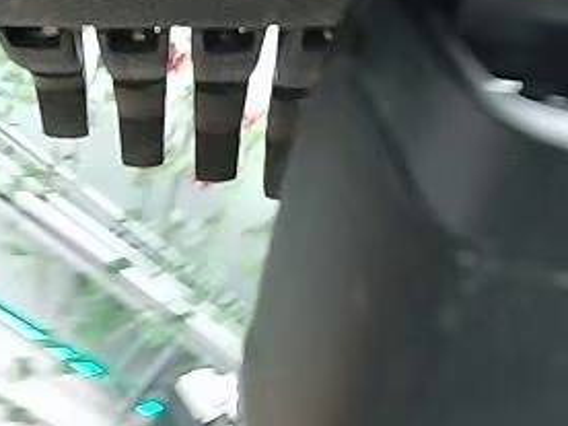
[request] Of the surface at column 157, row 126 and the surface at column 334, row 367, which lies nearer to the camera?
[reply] The surface at column 334, row 367.
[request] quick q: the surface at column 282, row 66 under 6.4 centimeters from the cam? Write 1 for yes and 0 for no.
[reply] 0
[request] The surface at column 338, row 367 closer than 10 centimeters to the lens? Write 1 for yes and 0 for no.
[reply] 1
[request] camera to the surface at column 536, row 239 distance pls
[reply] Approximately 5.5 centimeters.
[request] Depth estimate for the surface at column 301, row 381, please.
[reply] Approximately 7.4 centimeters.
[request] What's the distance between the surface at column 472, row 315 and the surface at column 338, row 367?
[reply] Approximately 1.7 centimeters.
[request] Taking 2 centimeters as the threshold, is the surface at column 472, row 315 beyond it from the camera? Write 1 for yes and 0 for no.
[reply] 1
